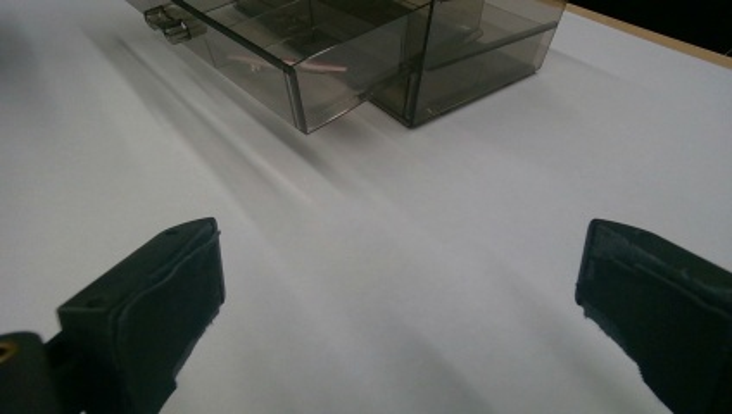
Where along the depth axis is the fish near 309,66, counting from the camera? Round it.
15 centimeters
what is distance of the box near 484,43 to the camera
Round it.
21 centimeters
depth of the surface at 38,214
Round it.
16 centimeters
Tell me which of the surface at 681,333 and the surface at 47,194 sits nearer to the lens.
the surface at 681,333
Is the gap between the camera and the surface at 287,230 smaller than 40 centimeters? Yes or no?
yes
